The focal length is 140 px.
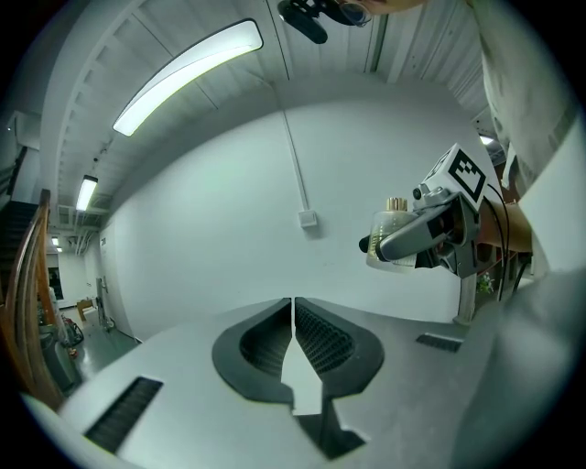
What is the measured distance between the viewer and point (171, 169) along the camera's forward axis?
3.285ft

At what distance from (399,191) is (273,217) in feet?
2.542

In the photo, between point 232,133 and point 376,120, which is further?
point 232,133

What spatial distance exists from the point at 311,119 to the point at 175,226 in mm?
1341

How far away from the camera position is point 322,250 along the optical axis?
2.453 ft

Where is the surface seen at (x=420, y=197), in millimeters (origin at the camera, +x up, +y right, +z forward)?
(56, 197, 166)

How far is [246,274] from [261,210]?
40.7cm

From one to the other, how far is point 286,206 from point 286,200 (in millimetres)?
39

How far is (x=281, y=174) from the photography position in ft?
2.642

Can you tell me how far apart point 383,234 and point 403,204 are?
0.052 metres

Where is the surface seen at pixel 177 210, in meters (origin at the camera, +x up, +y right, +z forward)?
(0.196, -0.976, 0.954)

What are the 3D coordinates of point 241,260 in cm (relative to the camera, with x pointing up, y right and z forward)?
(-17.0, -32.7, 82.7)

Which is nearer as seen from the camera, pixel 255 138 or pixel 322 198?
pixel 322 198

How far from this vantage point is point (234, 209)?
84.9cm

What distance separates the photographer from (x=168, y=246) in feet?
3.153

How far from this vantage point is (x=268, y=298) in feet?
2.586

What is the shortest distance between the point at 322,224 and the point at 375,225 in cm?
58.9

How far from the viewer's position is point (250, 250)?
2.685ft

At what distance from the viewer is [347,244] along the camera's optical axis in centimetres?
72.8

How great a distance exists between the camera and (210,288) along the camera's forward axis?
2.845 ft

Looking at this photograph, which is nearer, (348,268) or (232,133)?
(348,268)
